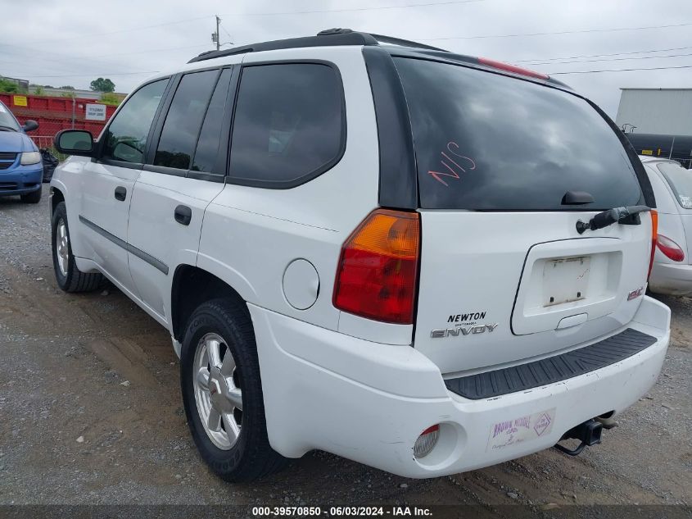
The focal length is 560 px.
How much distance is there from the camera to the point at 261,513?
2.39 meters

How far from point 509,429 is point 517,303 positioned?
442 mm

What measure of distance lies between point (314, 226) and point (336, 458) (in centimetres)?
141

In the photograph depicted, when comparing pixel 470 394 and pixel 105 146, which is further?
pixel 105 146

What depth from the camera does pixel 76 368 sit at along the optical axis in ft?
11.8

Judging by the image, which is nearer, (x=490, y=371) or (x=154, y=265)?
(x=490, y=371)

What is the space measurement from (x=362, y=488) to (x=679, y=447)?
1893mm

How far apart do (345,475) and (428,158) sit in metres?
1.61

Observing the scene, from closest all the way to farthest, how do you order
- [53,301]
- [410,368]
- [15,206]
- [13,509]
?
1. [410,368]
2. [13,509]
3. [53,301]
4. [15,206]

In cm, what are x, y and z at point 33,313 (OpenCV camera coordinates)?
(-251, 43, 452)

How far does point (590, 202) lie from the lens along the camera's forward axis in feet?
7.47

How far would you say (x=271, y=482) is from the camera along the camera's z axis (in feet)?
8.43

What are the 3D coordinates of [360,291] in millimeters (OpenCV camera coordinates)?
(48, 105, 1840)

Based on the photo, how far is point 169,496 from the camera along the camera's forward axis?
246 cm

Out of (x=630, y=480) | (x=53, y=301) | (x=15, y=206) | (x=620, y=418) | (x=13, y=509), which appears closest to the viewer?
(x=13, y=509)

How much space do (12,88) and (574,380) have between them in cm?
3904

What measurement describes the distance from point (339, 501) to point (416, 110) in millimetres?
1705

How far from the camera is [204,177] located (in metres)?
2.69

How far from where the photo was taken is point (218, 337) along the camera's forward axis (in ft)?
8.18

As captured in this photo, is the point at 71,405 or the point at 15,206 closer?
the point at 71,405

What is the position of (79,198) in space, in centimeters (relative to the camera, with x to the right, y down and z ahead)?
(-202, -47, 425)

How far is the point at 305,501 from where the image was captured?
248 centimetres

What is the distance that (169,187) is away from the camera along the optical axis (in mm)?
2898
